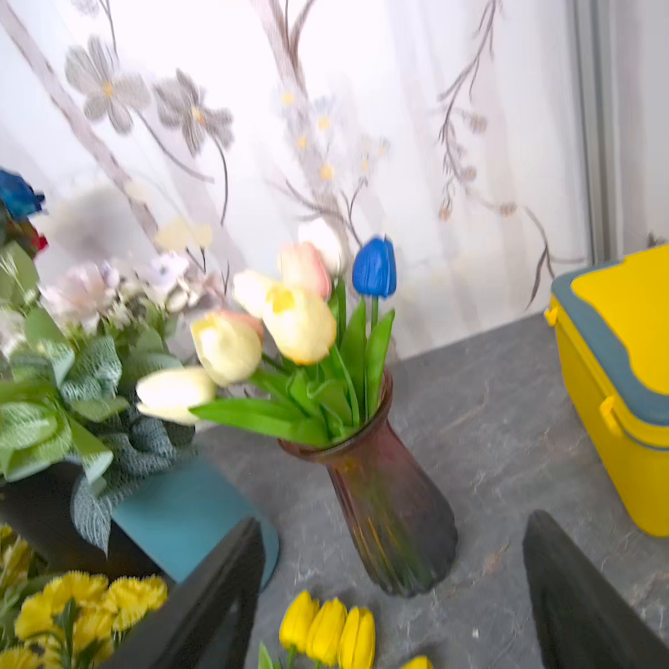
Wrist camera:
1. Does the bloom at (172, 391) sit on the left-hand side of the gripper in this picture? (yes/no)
yes
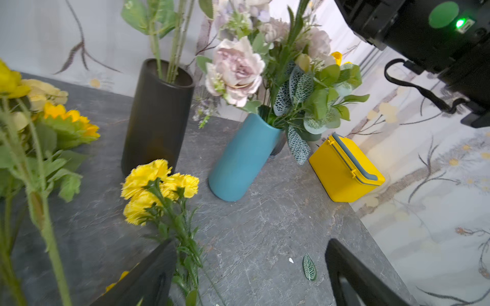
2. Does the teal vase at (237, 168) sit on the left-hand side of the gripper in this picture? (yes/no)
yes
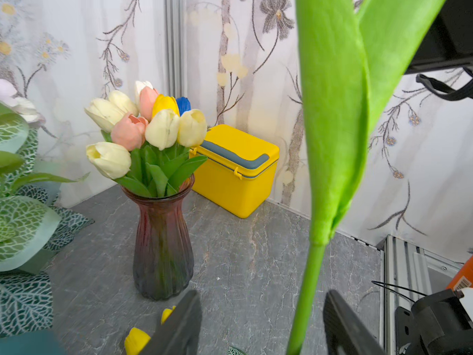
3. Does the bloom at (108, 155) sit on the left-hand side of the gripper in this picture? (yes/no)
yes
